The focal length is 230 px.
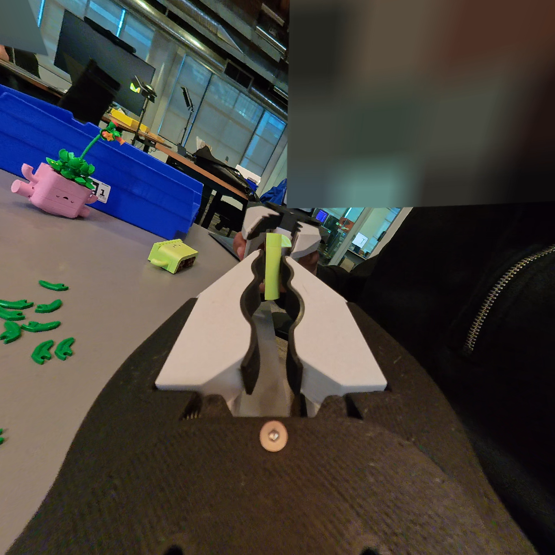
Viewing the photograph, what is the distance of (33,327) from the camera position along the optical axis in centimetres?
15.8

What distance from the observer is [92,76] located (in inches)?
61.06

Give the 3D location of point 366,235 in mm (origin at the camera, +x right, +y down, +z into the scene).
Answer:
(1803, -847, 4691)

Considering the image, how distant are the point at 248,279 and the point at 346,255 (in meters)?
4.93

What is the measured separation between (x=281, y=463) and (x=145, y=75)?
623.9cm

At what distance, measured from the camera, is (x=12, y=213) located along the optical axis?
0.851 ft

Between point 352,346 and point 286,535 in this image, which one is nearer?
point 286,535

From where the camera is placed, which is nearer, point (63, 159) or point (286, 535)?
point (286, 535)

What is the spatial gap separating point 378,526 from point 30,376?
0.19 m

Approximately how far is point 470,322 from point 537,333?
4.0 centimetres

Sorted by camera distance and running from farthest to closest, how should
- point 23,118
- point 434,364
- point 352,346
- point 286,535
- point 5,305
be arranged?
1. point 23,118
2. point 434,364
3. point 5,305
4. point 352,346
5. point 286,535

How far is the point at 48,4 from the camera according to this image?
13.359 feet

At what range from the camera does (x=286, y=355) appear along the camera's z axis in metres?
0.31

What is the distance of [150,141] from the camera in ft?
12.59

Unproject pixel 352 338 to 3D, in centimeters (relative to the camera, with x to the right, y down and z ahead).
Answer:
(2.5, 2.1, 7.8)

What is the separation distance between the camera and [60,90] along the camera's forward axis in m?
1.99

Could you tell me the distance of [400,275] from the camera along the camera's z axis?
0.27 meters
